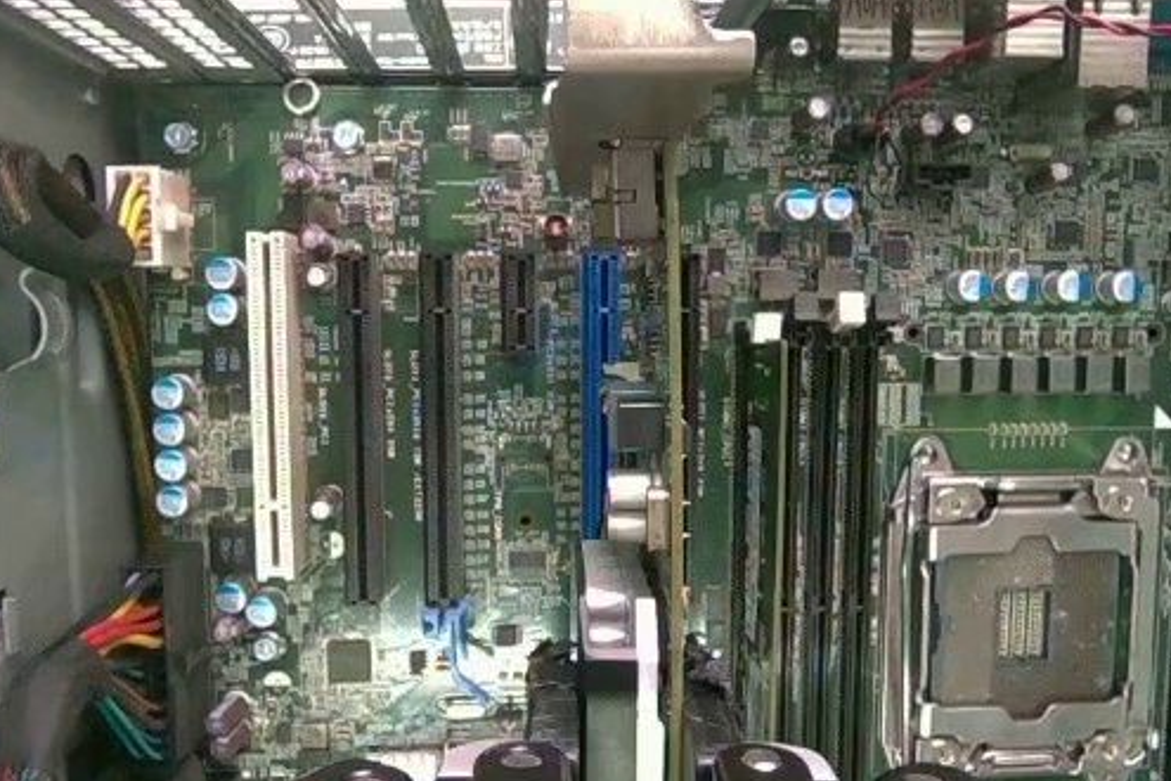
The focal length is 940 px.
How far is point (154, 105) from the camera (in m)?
0.23
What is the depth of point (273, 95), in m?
0.23
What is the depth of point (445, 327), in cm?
23.5
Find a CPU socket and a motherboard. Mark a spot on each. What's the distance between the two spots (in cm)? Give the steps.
CPU socket: at (1018, 607), depth ≈ 25.2 cm
Motherboard: at (971, 304), depth ≈ 24.5 cm
Offset in the image plane ≈ 8.3 cm
Depth offset = 25.2 − 24.5 = 0.7 cm
Straight-line distance = √(offset in the image plane² + depth offset²) = √(8.3² + 0.7²) = 8.3 cm
